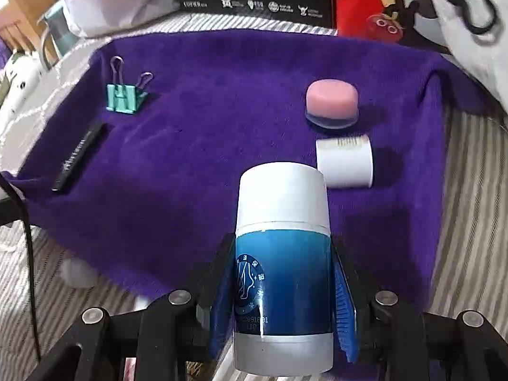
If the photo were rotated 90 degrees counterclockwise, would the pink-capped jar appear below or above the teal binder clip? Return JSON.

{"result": "above"}

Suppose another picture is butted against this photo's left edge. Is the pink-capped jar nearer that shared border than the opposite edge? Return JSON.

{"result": "no"}

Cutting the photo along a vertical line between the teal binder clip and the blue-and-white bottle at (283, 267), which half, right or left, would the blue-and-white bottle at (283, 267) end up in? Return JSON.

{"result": "right"}

